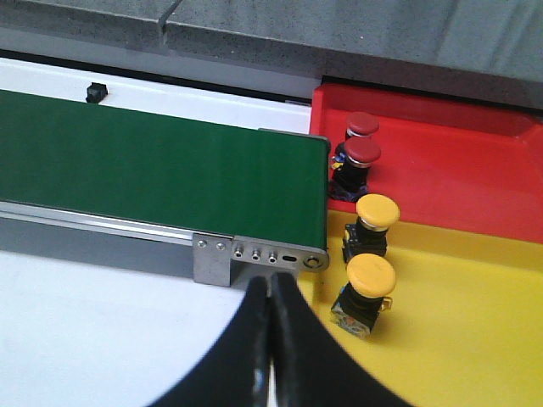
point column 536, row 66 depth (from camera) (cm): 57.3
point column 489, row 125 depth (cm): 59.3
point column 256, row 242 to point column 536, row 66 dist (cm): 49.0
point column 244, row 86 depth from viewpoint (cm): 62.1
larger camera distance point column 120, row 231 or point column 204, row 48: point column 204, row 48
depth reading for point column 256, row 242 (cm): 33.8
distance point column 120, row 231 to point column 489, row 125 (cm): 51.4
